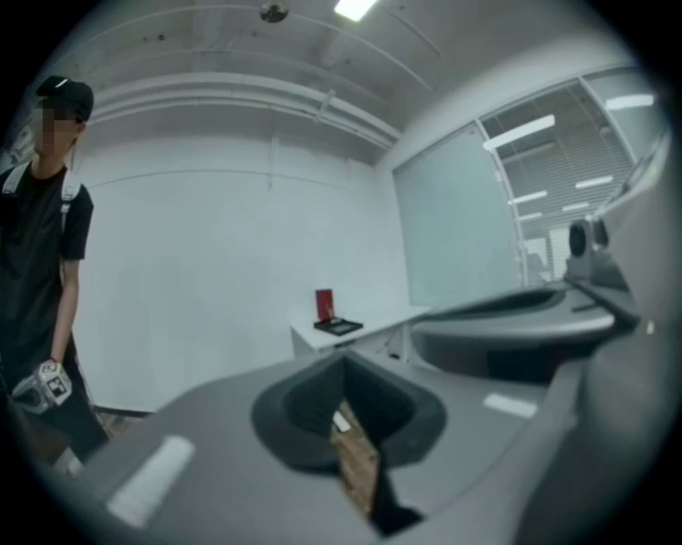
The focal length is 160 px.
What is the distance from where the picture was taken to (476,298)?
41.92 inches

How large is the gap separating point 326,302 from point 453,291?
43.35 inches

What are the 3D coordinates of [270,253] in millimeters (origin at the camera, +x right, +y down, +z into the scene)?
(-594, -157, 1248)

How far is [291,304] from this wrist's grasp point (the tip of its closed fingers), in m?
1.290

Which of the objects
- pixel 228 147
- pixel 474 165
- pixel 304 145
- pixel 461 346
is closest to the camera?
pixel 461 346

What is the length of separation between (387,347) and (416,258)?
108.1 cm

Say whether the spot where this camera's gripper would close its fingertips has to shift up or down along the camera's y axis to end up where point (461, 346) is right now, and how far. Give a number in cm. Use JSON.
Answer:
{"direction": "up", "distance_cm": 1.9}

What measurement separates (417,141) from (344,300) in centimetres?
189.8

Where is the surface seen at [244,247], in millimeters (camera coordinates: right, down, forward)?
(-772, -201, 1146)

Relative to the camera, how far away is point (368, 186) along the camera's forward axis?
6.123 feet

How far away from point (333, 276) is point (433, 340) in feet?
4.755

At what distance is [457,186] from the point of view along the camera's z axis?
1126mm

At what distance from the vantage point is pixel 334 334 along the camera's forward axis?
92.3 centimetres

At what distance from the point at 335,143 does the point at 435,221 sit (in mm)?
1527

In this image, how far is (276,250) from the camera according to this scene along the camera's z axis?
127.5 cm

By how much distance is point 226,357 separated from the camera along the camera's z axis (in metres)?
0.998

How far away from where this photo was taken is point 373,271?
1780 mm

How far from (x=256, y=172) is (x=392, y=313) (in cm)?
176.6

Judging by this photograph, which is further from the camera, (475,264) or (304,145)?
(304,145)

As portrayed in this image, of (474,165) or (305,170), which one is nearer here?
(474,165)

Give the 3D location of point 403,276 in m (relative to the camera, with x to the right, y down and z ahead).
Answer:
(0.663, 0.036, 1.693)

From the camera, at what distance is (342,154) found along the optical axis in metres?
1.720

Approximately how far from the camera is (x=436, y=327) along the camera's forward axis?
0.079 meters

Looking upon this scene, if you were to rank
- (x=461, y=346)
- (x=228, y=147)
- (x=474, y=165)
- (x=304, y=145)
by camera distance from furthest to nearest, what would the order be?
1. (x=304, y=145)
2. (x=228, y=147)
3. (x=474, y=165)
4. (x=461, y=346)

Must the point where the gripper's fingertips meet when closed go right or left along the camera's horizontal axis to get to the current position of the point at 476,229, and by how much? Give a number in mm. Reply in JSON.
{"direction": "right", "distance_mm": 1061}

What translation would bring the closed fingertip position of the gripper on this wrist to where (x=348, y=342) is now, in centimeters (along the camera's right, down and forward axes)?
(2.9, 34.9, 77.7)

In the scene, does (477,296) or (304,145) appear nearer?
(477,296)
